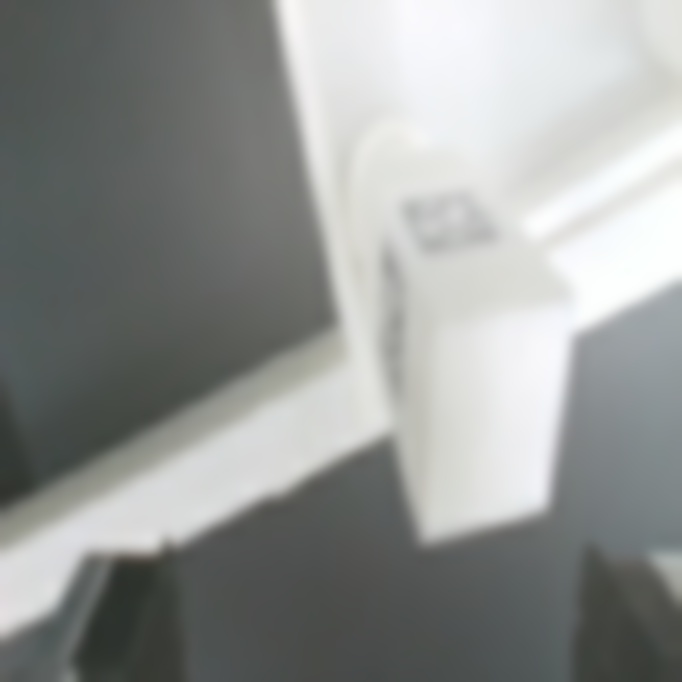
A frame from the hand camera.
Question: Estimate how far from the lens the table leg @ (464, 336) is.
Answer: The table leg @ (464, 336) sits about 0.093 meters away.

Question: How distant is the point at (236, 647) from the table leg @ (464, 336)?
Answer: I get 0.187 meters.

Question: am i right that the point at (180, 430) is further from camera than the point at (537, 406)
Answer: Yes

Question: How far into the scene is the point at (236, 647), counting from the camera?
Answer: That's 0.240 meters.

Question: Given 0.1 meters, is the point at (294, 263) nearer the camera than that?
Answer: No

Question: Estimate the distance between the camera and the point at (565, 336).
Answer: The point at (565, 336) sits about 0.097 meters away.

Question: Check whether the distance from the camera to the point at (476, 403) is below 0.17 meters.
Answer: Yes

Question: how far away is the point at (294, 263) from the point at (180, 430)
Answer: That's roughly 0.061 meters.

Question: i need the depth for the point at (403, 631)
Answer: Estimated at 0.237 meters.

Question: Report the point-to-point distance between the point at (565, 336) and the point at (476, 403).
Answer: About 0.019 meters, straight-line.

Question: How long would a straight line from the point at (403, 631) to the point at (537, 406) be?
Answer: approx 0.155 meters

